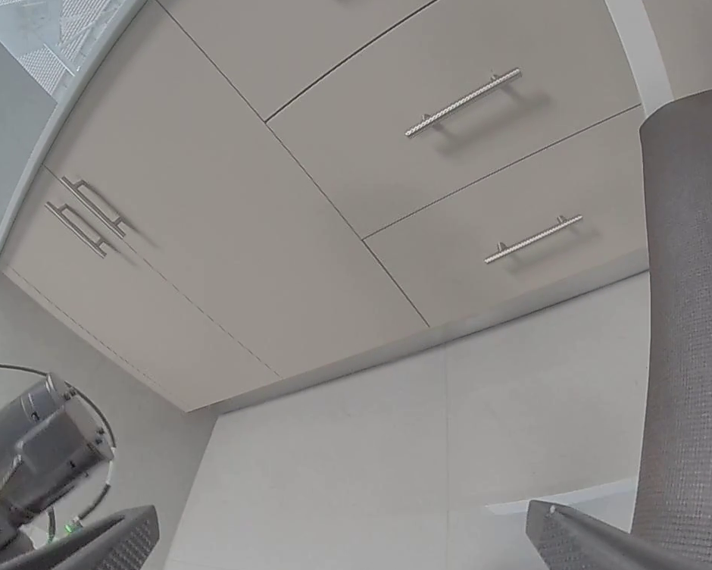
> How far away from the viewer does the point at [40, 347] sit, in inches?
30.5 in.
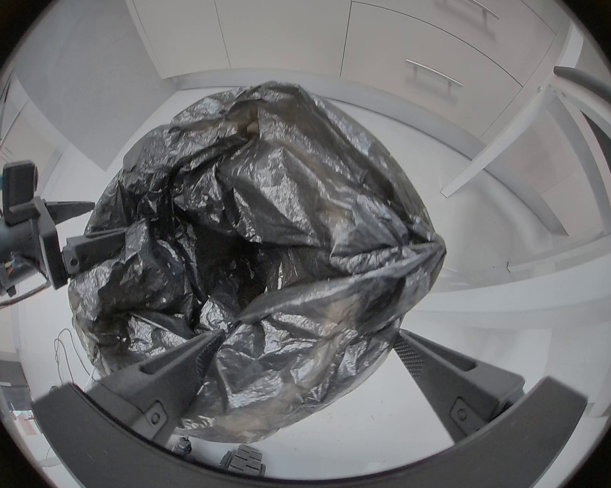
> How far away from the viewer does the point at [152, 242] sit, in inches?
4.5 in.
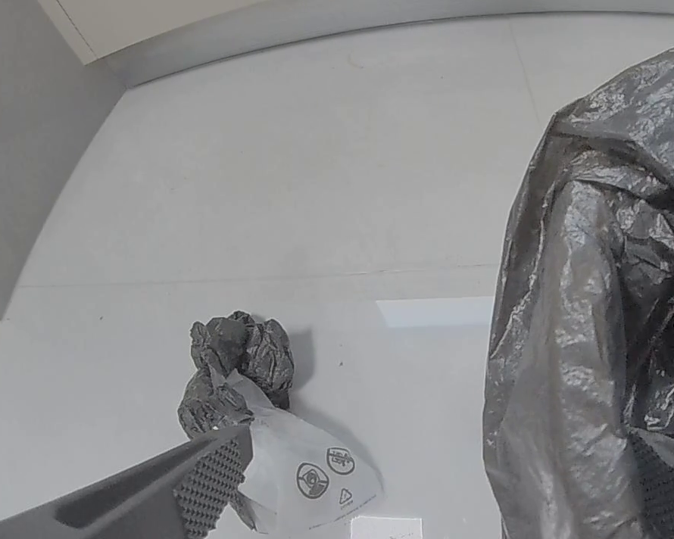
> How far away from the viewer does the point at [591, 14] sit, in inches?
18.5 in.
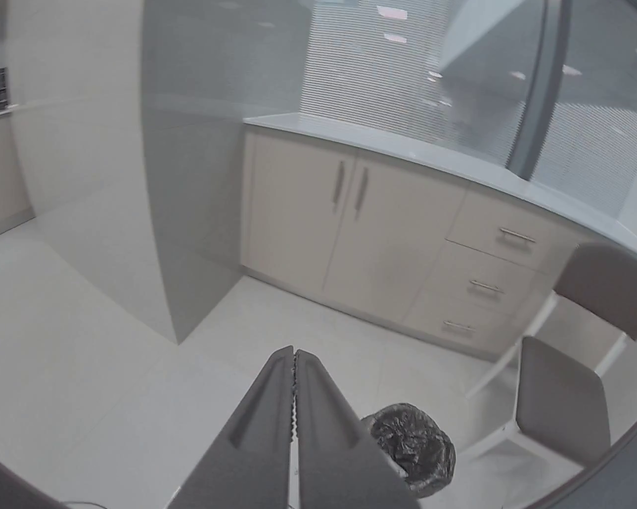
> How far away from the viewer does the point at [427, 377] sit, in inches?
40.7 in.
